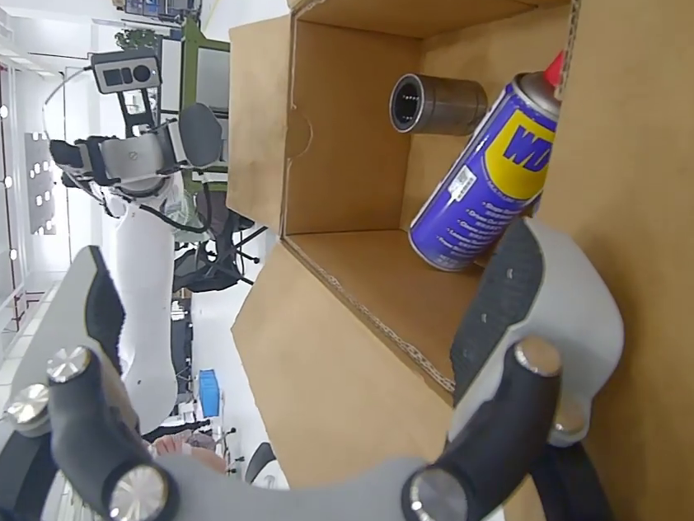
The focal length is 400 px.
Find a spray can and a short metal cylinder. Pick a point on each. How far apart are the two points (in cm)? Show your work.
Spray can: pixel (482, 181), depth ≈ 28.2 cm
Short metal cylinder: pixel (438, 103), depth ≈ 33.1 cm
Difference across the image ≈ 7.4 cm
Depth difference = 33.1 - 28.2 = 4.9 cm
Straight-line distance = sqrt(difference across the image^2 + depth difference^2) = sqrt(7.4^2 + 4.9^2) = 8.9 cm
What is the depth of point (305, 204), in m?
0.439
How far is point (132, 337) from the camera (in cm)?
54.1
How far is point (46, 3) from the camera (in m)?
5.353
